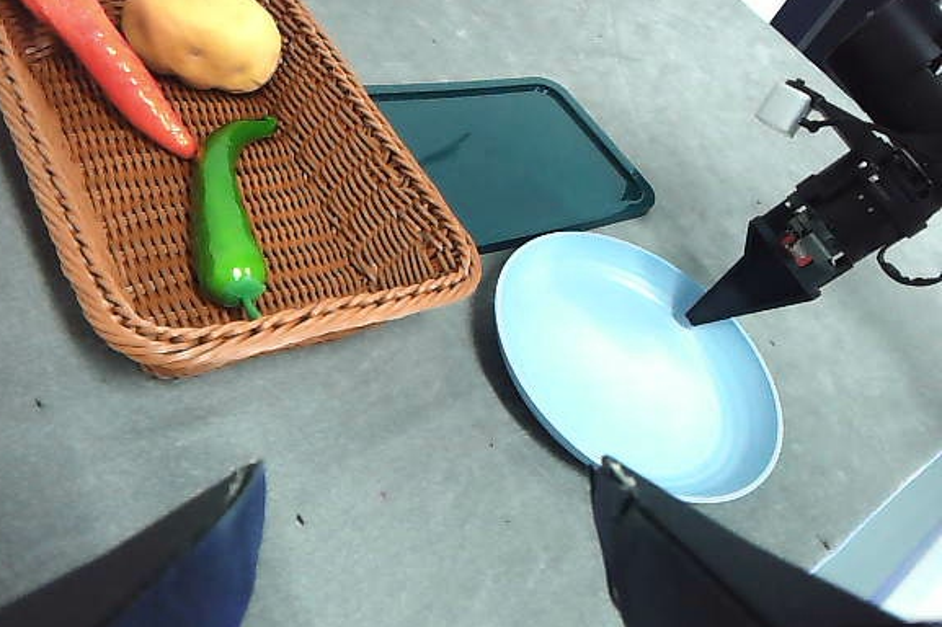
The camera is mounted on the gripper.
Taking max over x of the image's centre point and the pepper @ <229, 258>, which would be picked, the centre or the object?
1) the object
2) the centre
2)
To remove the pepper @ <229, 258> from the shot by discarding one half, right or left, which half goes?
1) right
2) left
2)
